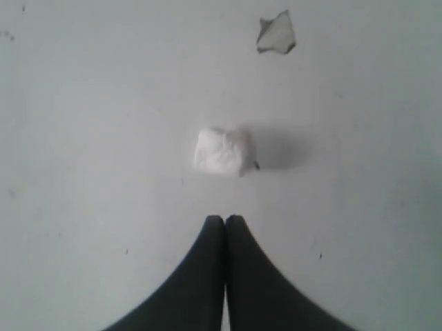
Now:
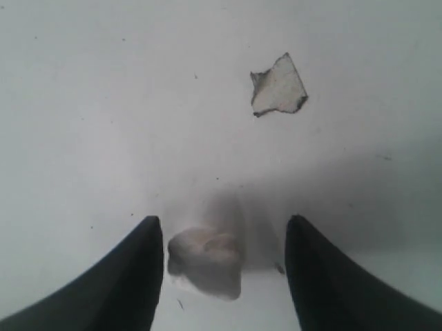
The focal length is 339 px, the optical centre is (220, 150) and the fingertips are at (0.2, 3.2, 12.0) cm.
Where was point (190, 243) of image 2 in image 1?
[215, 133]
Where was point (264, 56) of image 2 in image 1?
[270, 8]
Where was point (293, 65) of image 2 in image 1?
[290, 19]
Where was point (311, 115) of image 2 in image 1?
[296, 57]
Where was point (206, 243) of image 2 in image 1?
[227, 134]
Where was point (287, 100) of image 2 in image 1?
[281, 44]
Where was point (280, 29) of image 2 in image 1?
out of view
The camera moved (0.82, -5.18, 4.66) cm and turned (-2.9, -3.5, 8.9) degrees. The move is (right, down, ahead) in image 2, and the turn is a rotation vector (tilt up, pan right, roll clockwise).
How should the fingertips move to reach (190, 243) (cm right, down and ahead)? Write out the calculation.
In image 1: (215, 133)
Lens distortion: small
Corrected for the turn = (215, 133) rotated by (2.9, 3.5, -8.9) degrees = (232, 115)
Parallax in y = 115 − 243 = -128 px
Pixels from centre = 115 − 150 = -35 px
Depth = (focal length × move down − pixels from centre × move ahead) / parallax = (339 × (-5.18) − (-35) × 4.66) / (-128) = (-1756.02 − (-163.1)) / (-128) = -1592.92 / (-128) = 12.4 cm
Right of the camera = (x − centre x) × depth / focal length = (190 − 220) × 12.4 / 339 = -1.1 cm
Down from the camera = (y − centre y) × depth / focal length = (243 − 150) × 12.4 / 339 = 3.4 cm
Offset = (right, down, depth) − fingertips = (-1.1, 3.4, 12.4) − (0.2, 3.2, 12.0) = (-1.3, 0.2, 0.4) cm
If I closed now, would that point be between the fingertips? yes
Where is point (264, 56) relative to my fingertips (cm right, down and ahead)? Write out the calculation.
In image 1: (270, 8)
Lens distortion: small
Corrected for the turn = (270, 8) rotated by (2.9, 3.5, -8.9) degrees = (268, -22)
Parallax in y = -22 − 56 = -78 px
Pixels from centre = -22 − 150 = -172 px
Depth = (focal length × move down − pixels from centre × move ahead) / parallax = (339 × (-5.18) − (-172) × 4.66) / (-78) = (-1756.02 − (-801.52)) / (-78) = -954.5 / (-78) = 12.2 cm
Right of the camera = (x − centre x) × depth / focal length = (264 − 220) × 12.2 / 339 = 1.6 cm
Down from the camera = (y − centre y) × depth / focal length = (56 − 150) × 12.2 / 339 = -3.4 cm
Offset = (right, down, depth) − fingertips = (1.6, -3.4, 12.2) − (0.2, 3.2, 12.0) = (1.4, -6.6, 0.2) cm
If I closed now, would that point be between the fingertips? no
